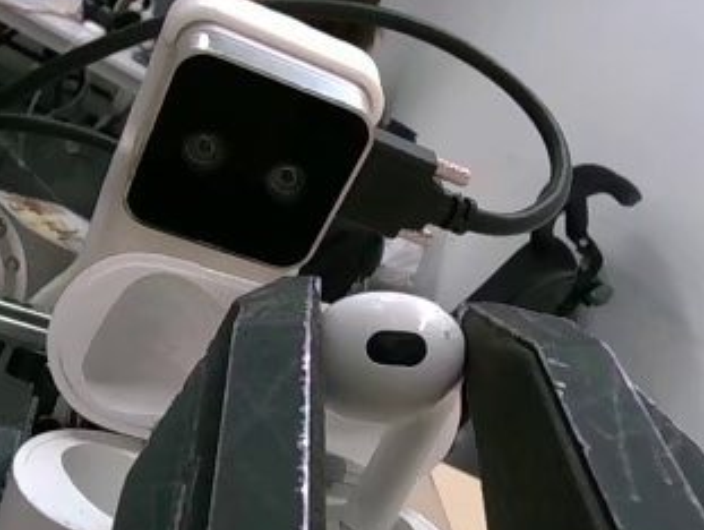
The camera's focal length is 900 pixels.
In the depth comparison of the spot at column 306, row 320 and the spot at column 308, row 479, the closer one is the spot at column 308, row 479.
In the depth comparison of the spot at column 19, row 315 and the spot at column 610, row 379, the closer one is the spot at column 610, row 379.
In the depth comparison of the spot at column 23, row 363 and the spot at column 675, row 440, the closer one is the spot at column 675, row 440.
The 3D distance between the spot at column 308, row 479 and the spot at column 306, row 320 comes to 2.3 cm.
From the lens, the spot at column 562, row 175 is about 20.3 cm away.
